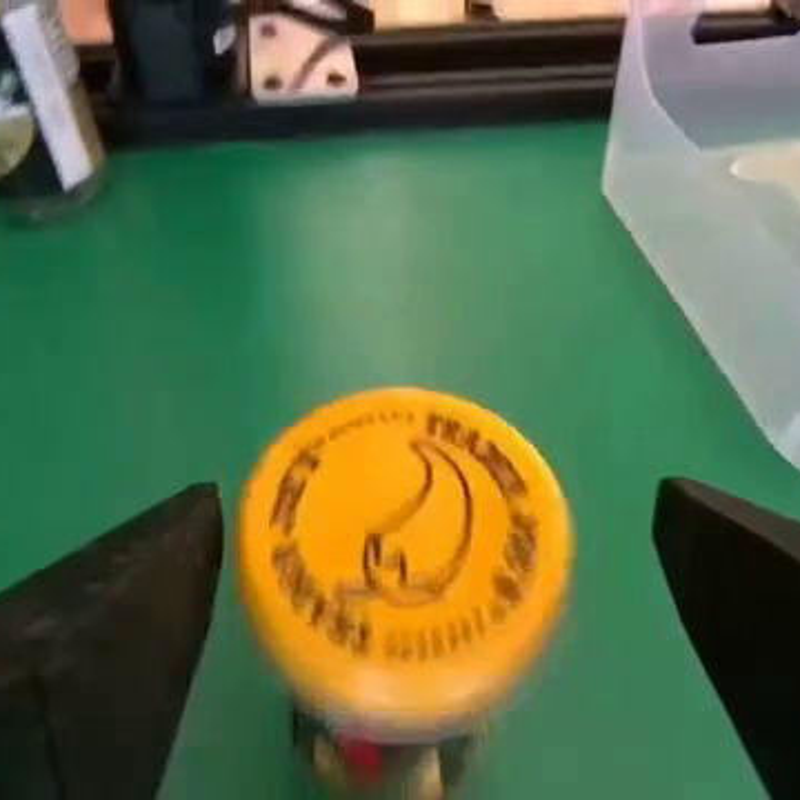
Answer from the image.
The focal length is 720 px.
the yellow lid seen at (405, 554) alignment move from the gripper's centerline (centimetres): left: 0.4 / down: 0.2
